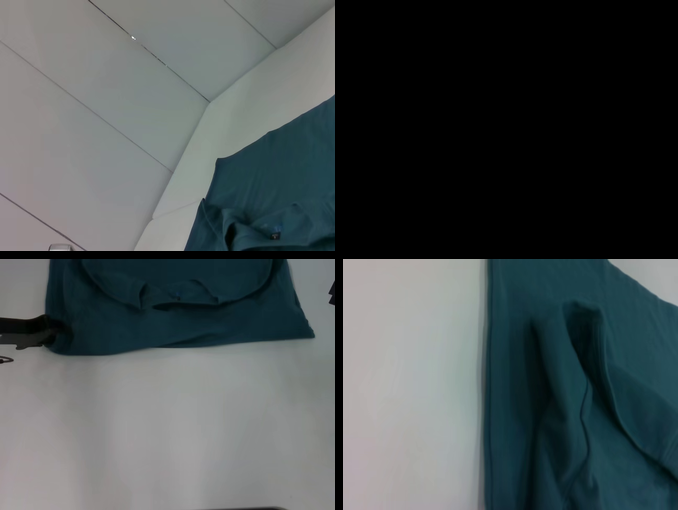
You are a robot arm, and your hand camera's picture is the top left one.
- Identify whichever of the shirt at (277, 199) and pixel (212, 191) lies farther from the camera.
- Pixel (212, 191)
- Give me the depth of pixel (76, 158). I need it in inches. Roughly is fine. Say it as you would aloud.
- Forty inches
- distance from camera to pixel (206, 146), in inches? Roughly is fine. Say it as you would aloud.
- Forty-one inches
